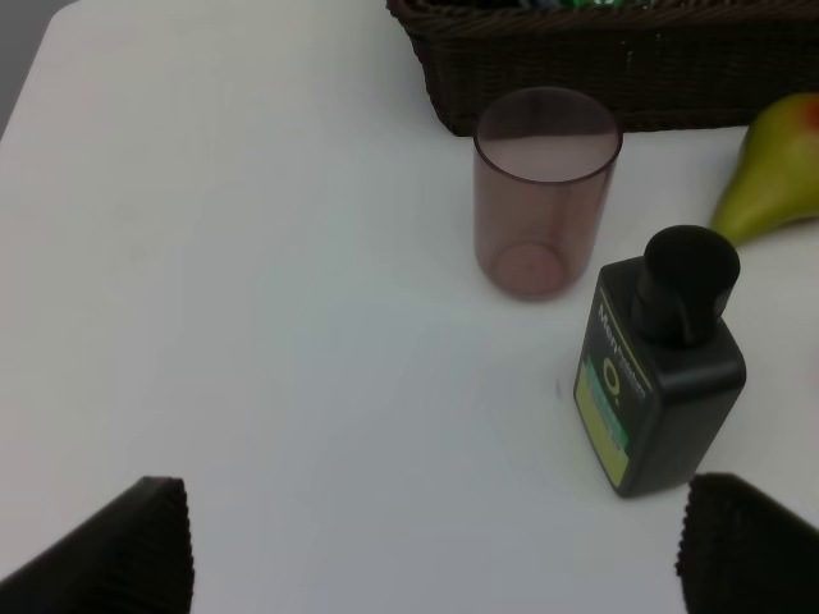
fingertip plane to the dark basket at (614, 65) (m) = 0.344
nearest to tool tip (the pear vs the cup) = cup
left or right from the gripper to the dark basket = right
the pump bottle forward offset from the jaw tips along the gripper's axis (m) = 0.137
